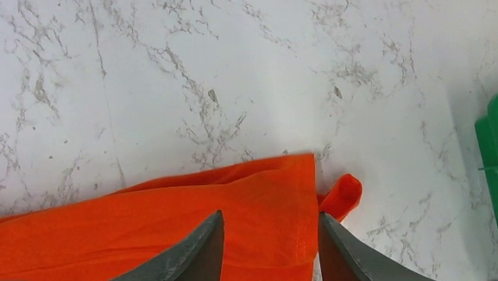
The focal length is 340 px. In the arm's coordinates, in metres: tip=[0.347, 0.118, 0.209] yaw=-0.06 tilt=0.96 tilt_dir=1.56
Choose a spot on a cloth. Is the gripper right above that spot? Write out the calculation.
Cloth: at (72, 247)
Going straight down, the gripper lands at: (285, 214)
Error right in the picture ≈ -0.214 m
Error up in the picture ≈ -0.032 m
Picture right, in the arm's axes = (cos(yaw), sin(yaw)) = (cos(-0.06), sin(-0.06)) = (0.998, -0.060)
Picture up, in the arm's axes = (-sin(yaw), cos(yaw)) = (0.060, 0.998)
Move = error right × picture right + error up × picture up = -0.214 × (0.998, -0.060) + (-0.032) × (0.060, 0.998) = (-0.215, -0.019) m
Target = tip + move = (0.347, 0.118) + (-0.215, -0.019) = (0.132, 0.099) m
Length of the move = √((-0.215)² + (-0.019)²) = 0.216 m
Lined up (within 0.02 m)? 0.216 ≥ 0.02, so no
